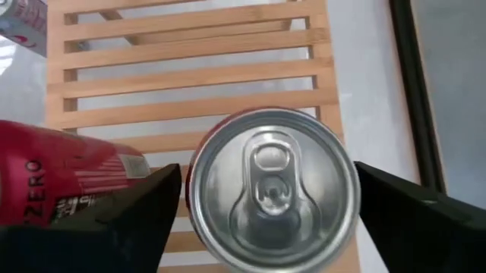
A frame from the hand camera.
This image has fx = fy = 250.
In 3D, how far are the fingertips from the red Zero can at pixel <63, 167>?
A. 20.5 centimeters B. 13.5 centimeters C. 8.9 centimeters
Answer:
C.
